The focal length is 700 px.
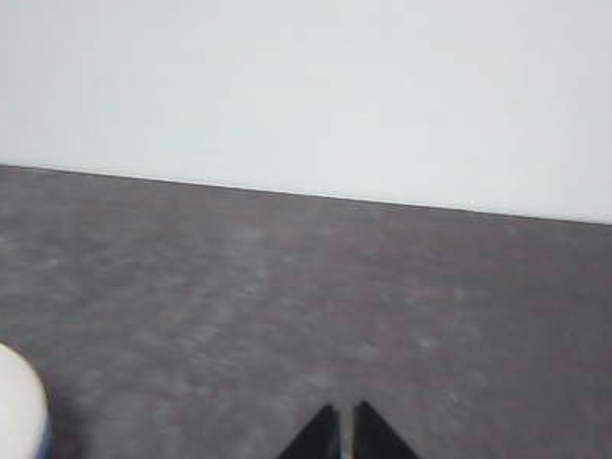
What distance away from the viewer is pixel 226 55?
0.738m

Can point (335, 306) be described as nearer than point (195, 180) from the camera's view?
Yes

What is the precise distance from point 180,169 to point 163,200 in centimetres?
5.8

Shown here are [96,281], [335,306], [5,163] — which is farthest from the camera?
[5,163]

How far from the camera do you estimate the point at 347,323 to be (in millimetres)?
519

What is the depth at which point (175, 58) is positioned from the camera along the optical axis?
0.754 meters

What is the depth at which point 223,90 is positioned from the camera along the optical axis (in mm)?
755

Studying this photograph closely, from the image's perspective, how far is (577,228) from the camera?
27.34 inches

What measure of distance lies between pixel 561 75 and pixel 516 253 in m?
0.177

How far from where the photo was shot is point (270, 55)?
2.383ft

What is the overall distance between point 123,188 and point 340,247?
285 mm

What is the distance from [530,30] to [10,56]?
1.827 feet

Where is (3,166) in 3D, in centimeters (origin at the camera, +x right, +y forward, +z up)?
(-36.2, 86.9, 7.5)

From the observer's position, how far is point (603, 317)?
528 mm

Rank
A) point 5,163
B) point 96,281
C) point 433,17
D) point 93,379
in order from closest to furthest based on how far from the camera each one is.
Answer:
point 93,379 → point 96,281 → point 433,17 → point 5,163

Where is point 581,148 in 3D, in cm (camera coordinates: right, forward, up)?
(27.2, 68.2, 8.0)

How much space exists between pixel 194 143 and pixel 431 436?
0.485 m

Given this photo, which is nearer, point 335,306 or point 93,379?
point 93,379

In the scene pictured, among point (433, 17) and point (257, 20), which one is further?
point (257, 20)

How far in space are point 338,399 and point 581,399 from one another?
0.155m

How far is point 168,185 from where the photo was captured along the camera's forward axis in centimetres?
81.1

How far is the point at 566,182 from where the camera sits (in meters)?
0.698

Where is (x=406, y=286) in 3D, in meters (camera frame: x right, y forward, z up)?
(0.084, 0.577, -0.047)
